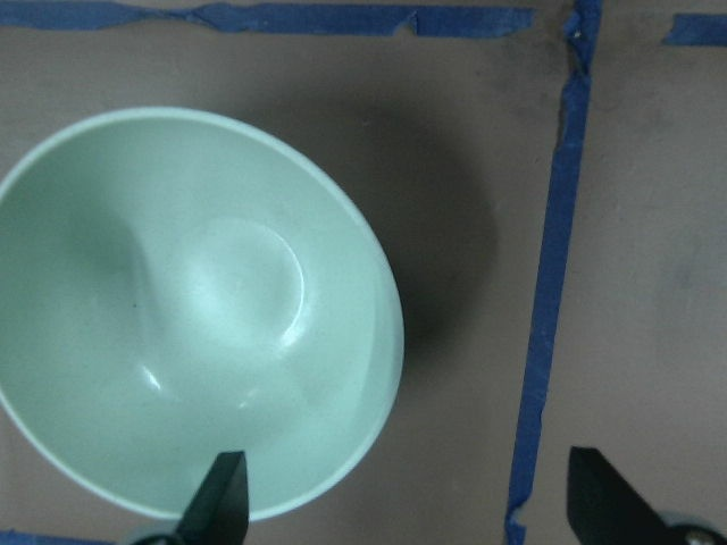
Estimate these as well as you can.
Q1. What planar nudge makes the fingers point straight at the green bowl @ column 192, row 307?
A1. Left by 8.0 centimetres; up by 3.8 centimetres

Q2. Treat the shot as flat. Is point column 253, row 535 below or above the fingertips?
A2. Below

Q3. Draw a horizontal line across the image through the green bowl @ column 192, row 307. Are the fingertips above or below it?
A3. Below

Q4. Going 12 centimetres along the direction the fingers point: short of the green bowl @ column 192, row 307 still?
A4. No

